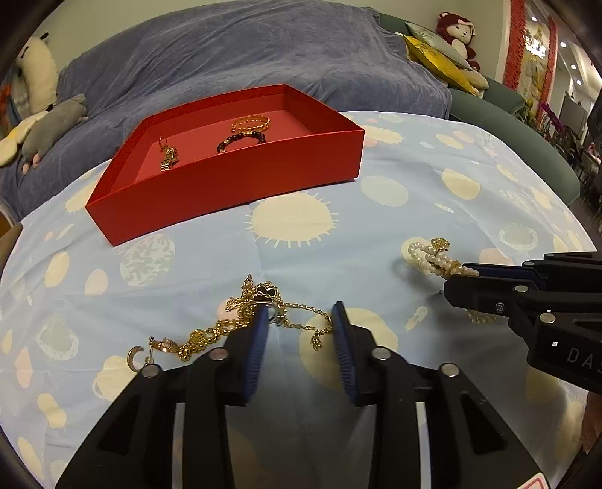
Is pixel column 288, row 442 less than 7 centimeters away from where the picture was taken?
No.
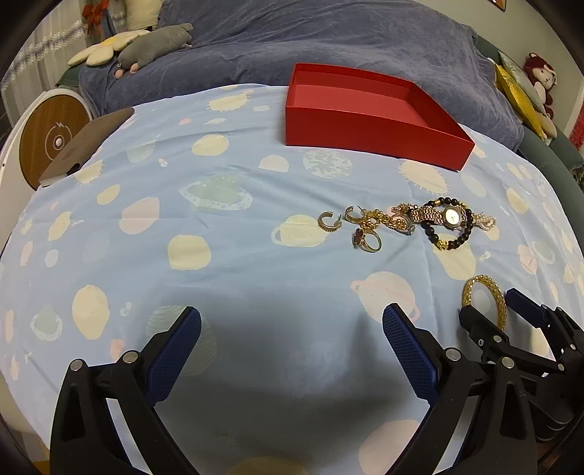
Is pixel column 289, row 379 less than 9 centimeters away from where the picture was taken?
No.
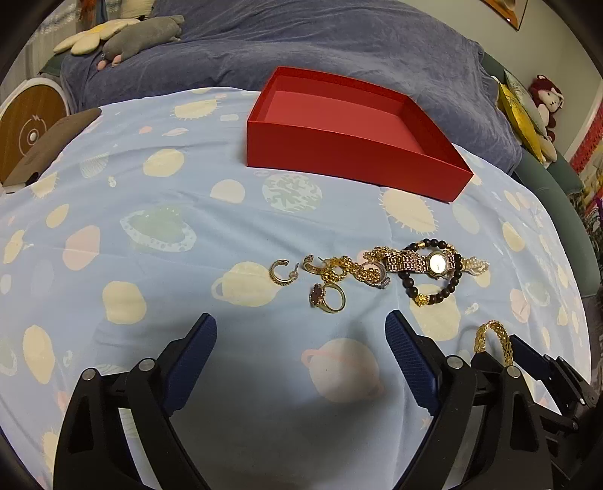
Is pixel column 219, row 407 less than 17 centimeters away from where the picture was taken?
Yes.
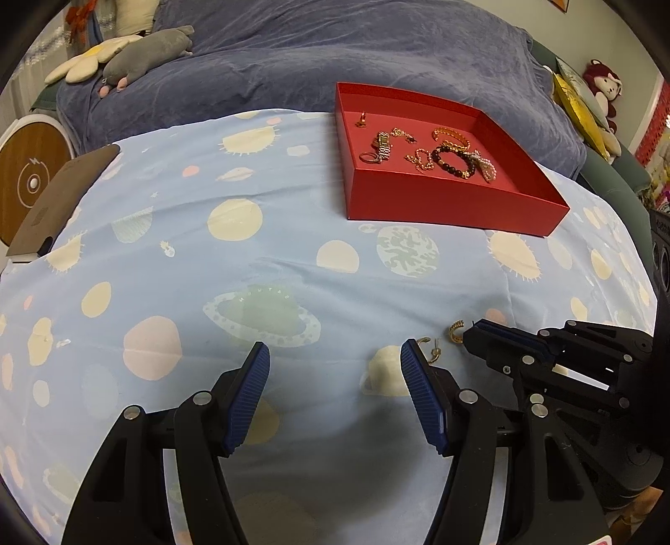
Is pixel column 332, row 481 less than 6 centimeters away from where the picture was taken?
No.
